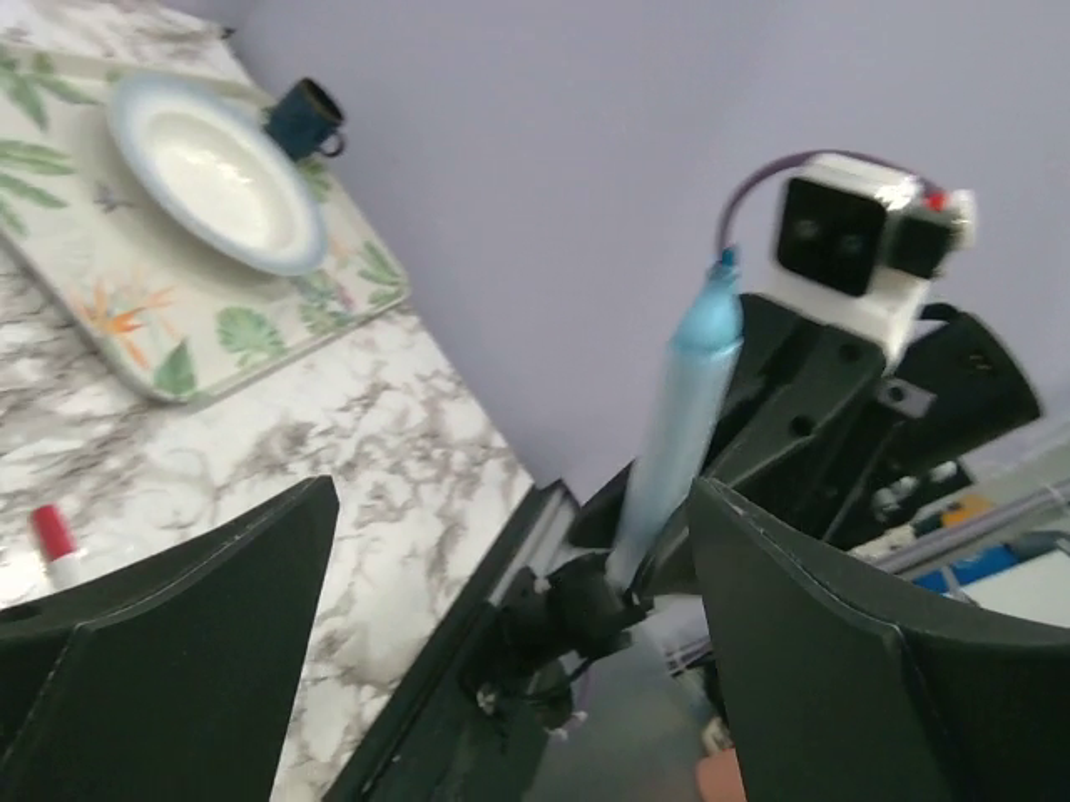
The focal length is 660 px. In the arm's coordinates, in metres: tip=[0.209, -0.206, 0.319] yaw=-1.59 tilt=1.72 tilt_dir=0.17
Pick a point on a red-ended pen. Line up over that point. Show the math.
Red-ended pen: at (57, 543)
Spot straight below the gripper: left of the picture
Offset right in the picture ≈ -0.038 m (measured parallel to the ground, though from here the point appears right of the landing spot)
Offset up in the picture ≈ 0.129 m
Picture right, in the arm's axes = (cos(yaw), sin(yaw)) = (cos(-1.59), sin(-1.59)) = (-0.019, -1.000)
Picture up, in the arm's axes = (-sin(yaw), cos(yaw)) = (1.000, -0.019)
Move = offset right × picture right + offset up × picture up = -0.038 × (-0.019, -1.000) + 0.129 × (1.000, -0.019) = (0.130, 0.036) m
Target = tip + move = (0.209, -0.206) + (0.130, 0.036) = (0.339, -0.170) m
Distance to move = √(0.130² + 0.036²) = 0.135 m
Lined up before the move (within 0.02 m)? 0.135 ≥ 0.02, so no
